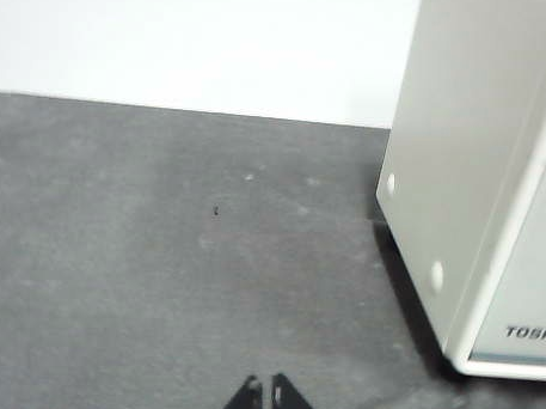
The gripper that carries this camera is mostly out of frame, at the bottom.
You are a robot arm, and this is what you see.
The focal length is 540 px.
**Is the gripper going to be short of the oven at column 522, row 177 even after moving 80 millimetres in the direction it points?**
yes

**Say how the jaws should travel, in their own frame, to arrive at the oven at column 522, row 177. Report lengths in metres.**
0.103 metres to the right, then 0.025 metres up, then 0.115 metres forward

